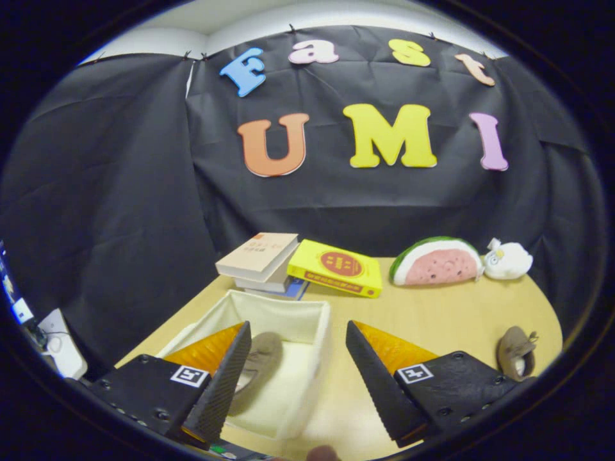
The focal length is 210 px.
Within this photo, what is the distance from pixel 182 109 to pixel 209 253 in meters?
0.907

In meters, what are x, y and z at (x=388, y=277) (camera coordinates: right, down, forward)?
(0.262, 0.173, 0.614)

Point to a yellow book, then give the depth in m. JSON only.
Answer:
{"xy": [339, 269], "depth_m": 0.560}

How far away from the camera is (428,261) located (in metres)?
0.506

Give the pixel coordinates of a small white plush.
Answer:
(507,259)

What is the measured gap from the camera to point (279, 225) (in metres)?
0.940

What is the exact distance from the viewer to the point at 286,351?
33.5 centimetres

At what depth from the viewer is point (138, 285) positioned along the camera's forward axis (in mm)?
646

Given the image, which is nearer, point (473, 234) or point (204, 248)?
point (473, 234)

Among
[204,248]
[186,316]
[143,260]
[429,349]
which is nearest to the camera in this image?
[429,349]

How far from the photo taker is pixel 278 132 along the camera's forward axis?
796 mm

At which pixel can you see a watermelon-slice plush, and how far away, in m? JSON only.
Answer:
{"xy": [438, 262], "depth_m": 0.495}

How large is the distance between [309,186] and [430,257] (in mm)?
570

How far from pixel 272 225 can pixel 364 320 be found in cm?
65.1

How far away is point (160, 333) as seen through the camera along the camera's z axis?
37.9cm

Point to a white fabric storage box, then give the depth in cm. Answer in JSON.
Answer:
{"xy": [297, 317], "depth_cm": 31.9}

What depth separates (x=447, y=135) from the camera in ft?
2.007

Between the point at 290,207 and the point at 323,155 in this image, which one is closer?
the point at 323,155

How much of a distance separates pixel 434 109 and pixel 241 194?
3.246 ft

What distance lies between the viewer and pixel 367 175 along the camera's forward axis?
2.538 ft

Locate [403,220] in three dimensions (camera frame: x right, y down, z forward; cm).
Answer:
(39.6, -4.8, 79.0)
